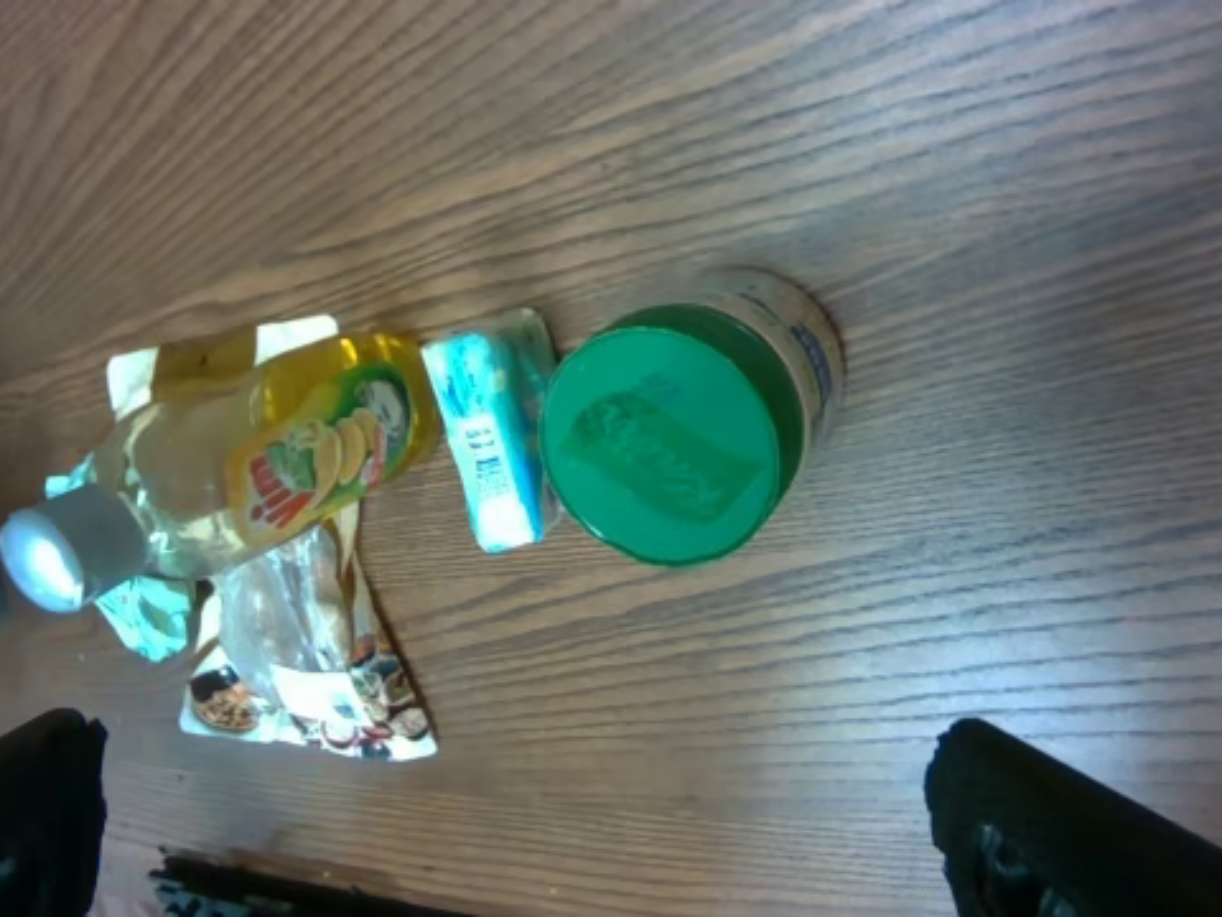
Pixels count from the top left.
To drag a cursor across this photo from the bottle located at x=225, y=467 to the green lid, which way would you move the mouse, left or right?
right
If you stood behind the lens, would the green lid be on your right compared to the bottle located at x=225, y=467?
yes
